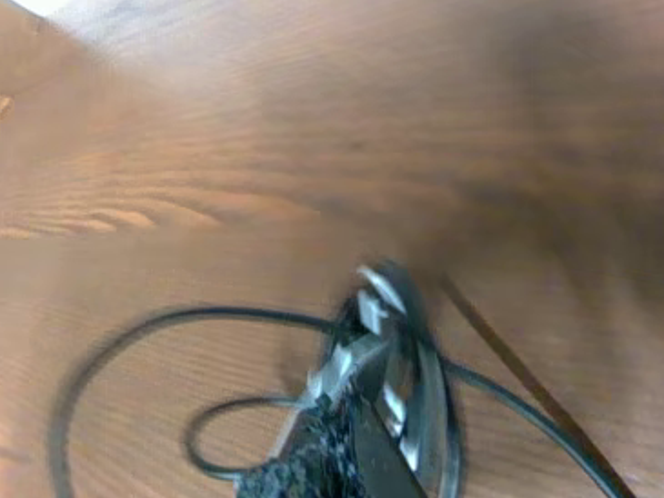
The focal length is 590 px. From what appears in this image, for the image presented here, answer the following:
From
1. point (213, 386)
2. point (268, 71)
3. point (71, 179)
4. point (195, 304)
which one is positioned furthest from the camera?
point (71, 179)

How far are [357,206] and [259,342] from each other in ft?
0.288

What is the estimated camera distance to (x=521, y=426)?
0.206 meters

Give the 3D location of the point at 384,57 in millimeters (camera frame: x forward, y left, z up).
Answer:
(315, -28, 102)

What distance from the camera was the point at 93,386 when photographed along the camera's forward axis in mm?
403

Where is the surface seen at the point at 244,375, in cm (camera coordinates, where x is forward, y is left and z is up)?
(30.7, 4.6, -6.6)

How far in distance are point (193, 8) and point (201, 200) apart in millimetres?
208

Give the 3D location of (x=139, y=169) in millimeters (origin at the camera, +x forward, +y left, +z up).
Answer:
(466, 154, 63)

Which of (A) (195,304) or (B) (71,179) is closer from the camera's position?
(A) (195,304)

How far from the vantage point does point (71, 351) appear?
1.447 ft

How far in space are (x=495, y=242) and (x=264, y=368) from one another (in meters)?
0.133

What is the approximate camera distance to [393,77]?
0.305 metres

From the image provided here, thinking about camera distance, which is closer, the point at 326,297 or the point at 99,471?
the point at 326,297

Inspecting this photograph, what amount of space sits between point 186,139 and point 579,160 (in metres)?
0.291

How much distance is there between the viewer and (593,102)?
0.746ft

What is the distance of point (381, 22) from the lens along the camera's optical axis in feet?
1.071

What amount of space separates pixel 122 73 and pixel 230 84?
201mm

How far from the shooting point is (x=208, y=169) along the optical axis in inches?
15.61

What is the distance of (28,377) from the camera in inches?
18.79

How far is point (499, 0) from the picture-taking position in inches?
10.83

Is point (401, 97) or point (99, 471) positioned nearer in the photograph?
point (401, 97)

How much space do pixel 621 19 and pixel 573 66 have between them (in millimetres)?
24

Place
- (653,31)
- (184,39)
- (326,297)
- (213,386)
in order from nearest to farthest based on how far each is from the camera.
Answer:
(653,31)
(326,297)
(213,386)
(184,39)
